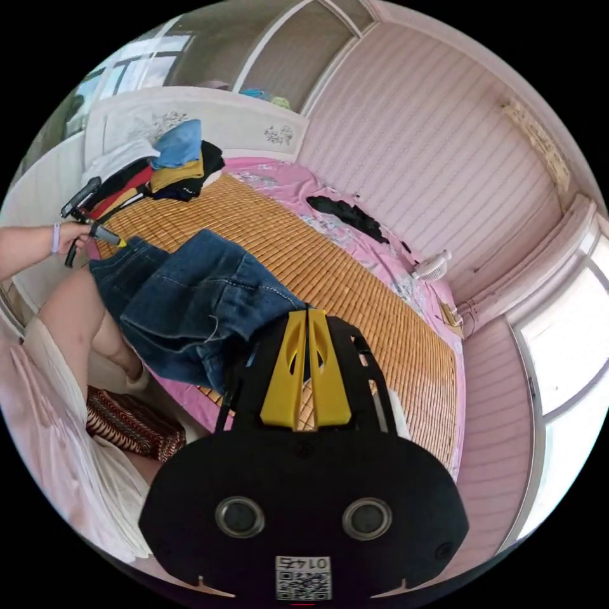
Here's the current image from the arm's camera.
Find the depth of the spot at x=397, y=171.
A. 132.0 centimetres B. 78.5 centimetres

A

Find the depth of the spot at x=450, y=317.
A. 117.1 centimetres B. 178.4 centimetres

A

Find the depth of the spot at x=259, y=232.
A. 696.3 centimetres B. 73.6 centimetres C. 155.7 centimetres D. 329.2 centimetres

B

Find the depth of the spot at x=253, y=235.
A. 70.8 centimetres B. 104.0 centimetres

A

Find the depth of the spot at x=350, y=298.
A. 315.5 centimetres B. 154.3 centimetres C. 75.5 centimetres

C

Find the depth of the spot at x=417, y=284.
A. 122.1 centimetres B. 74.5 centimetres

A

